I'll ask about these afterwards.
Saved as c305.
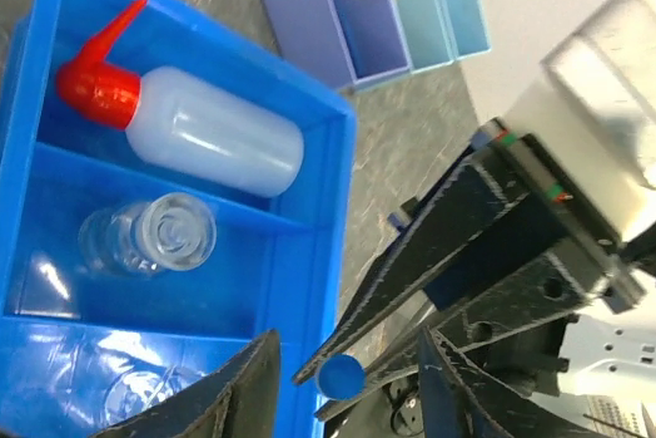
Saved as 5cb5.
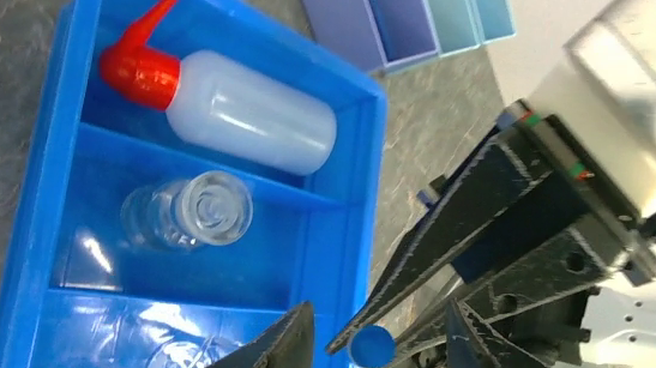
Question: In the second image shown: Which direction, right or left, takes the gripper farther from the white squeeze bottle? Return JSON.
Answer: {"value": "right"}

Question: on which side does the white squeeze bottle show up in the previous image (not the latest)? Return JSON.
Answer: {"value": "left"}

